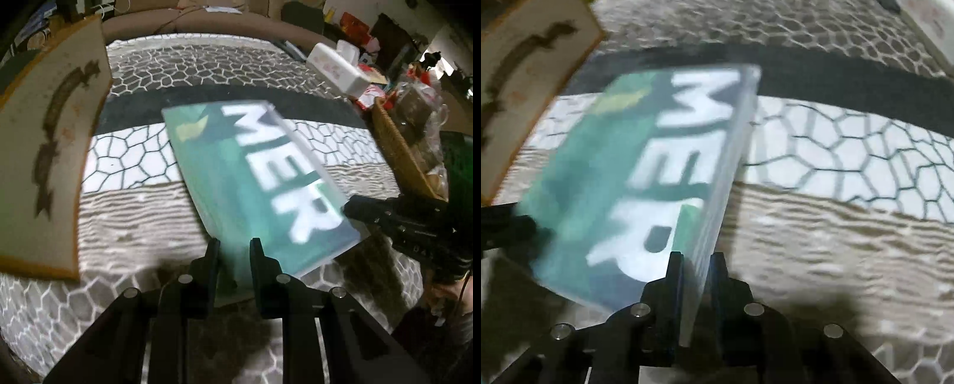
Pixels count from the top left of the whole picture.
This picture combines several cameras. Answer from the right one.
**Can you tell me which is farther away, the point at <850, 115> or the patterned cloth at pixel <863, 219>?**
The point at <850, 115>, by depth.

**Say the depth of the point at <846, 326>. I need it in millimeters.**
Approximately 129 mm.

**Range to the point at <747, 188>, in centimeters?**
18.4 cm.

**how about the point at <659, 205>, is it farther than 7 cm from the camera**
yes

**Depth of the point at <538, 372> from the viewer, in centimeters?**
It's roughly 4.6 cm from the lens.

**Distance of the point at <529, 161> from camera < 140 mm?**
no

